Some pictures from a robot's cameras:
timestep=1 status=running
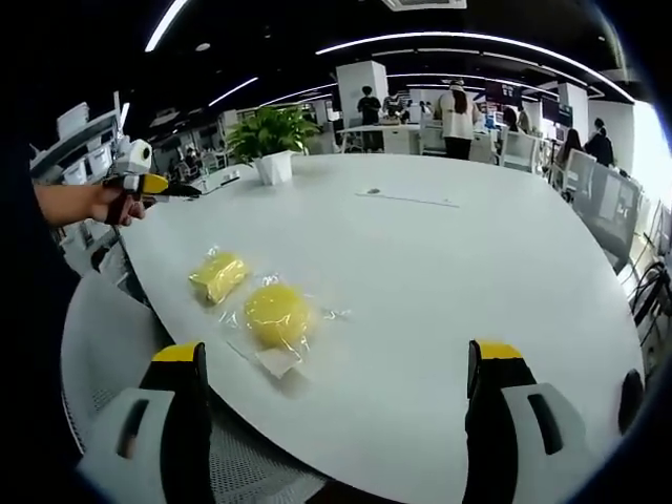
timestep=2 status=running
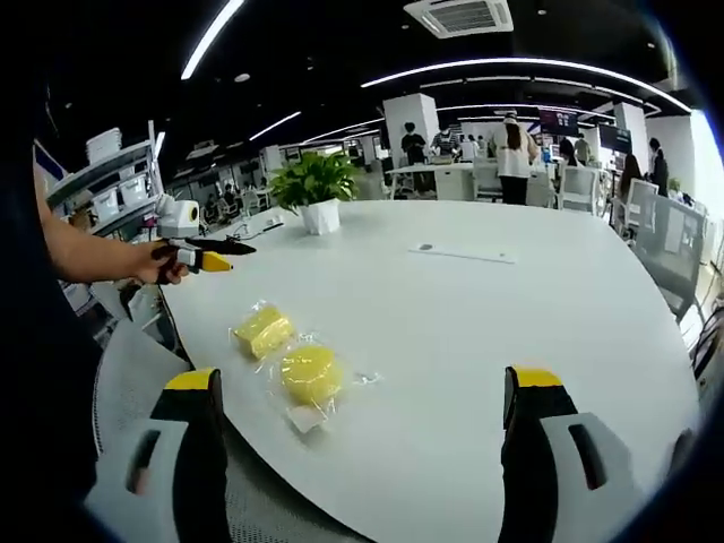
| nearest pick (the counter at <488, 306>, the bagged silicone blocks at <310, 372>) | The bagged silicone blocks. |
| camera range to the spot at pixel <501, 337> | 304 mm. |
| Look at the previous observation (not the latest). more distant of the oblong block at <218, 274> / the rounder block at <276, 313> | The oblong block. |
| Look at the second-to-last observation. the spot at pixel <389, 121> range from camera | 3471 mm. |
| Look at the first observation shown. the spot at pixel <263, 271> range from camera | 378 mm. |
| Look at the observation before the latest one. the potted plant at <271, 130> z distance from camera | 721 mm. |
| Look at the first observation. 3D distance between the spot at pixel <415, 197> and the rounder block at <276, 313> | 466 mm. |
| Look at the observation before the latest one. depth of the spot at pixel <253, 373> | 214 mm. |
